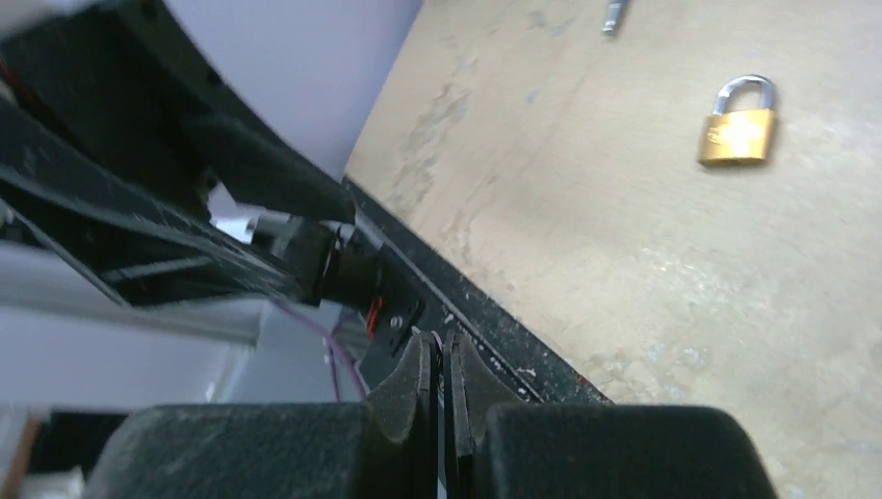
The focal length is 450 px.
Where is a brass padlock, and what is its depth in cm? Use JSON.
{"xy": [736, 139], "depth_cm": 27.0}
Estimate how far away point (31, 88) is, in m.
0.153
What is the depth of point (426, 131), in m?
0.560
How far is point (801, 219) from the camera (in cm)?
24.2
